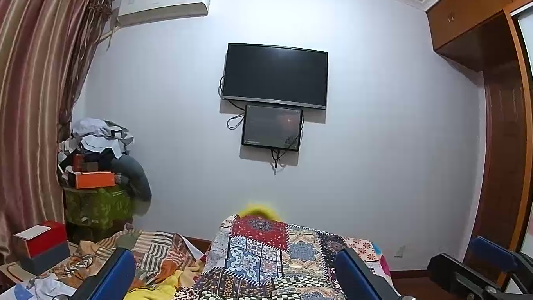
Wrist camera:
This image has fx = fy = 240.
If pixels are streamed from the bottom row upward, does the dark television arrive after the air conditioner?
Answer: no
To set a sponge in the opposite half of the image from the air conditioner, should the robot put it in the right or left half?
Answer: right
If you were moving the air conditioner instead, would you move it left or right, as the camera sees it, to put it dead centre?
Answer: right
Scanning this photo from bottom to top, which of the dark television or the air conditioner do you reach last?
Answer: the air conditioner
